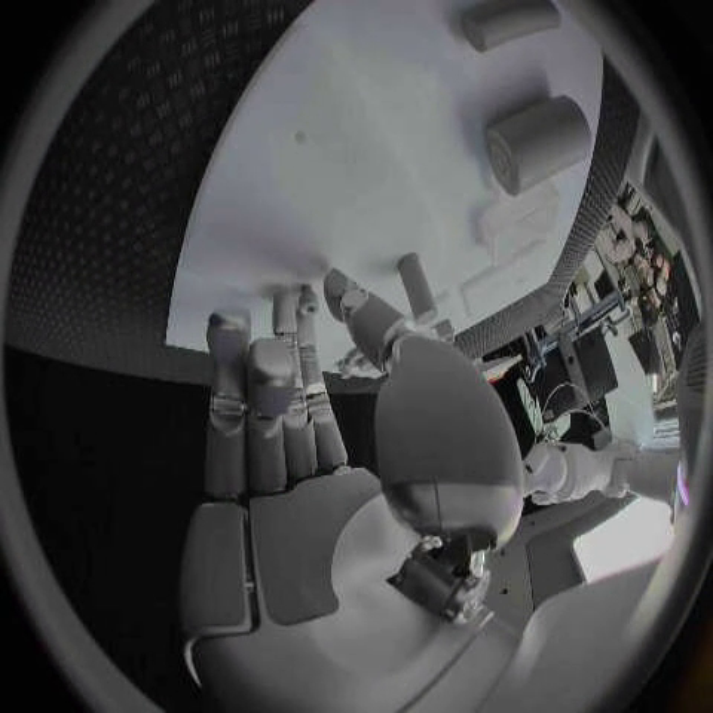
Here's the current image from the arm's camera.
The point at 326,349 vs the point at 302,184, which is nearer the lens?
point at 302,184

From the camera, how far is the point at 277,256? In centimetres, please. Roughly is fine. Number only.
11

Which is at a greater distance from the camera, the point at 369,140 or the point at 216,277?
point at 216,277

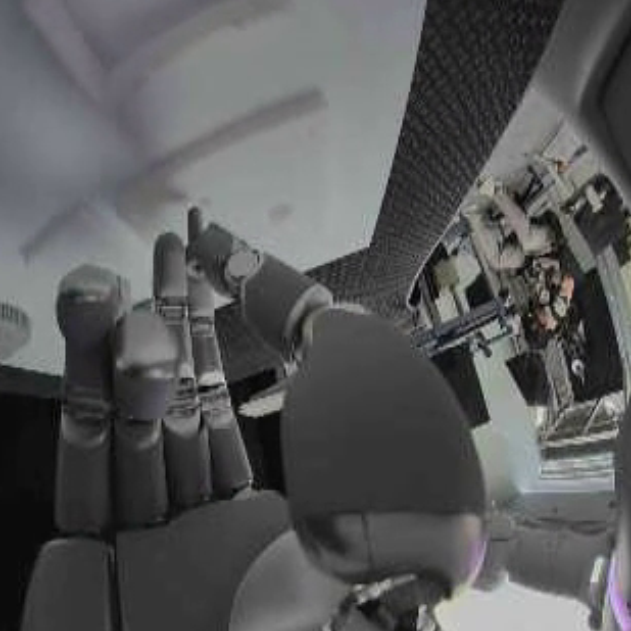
The point at 323,268 vs the point at 166,201, which is nearer the lens?
point at 166,201

From the camera, how far is the point at 139,70? In centimetres, please. Roughly is fine. Number only.
7

Which is at a greater distance from the camera, the point at 78,186 or the point at 389,299?
point at 389,299

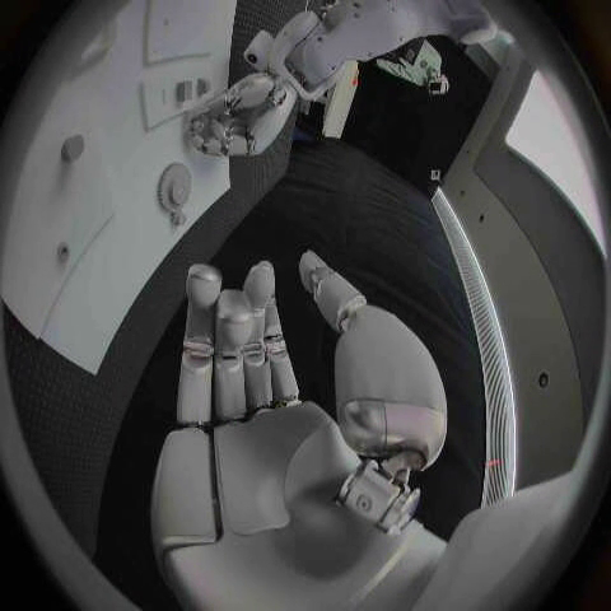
The point at 354,152 vs the point at 335,227, which is nearer the lens?
point at 335,227

From the camera, how far is the point at 293,322? In centimetres, please. Roughly is fine. Number only.
66

Which is at a greater distance from the camera, the point at 439,294 or the point at 392,168?
point at 392,168

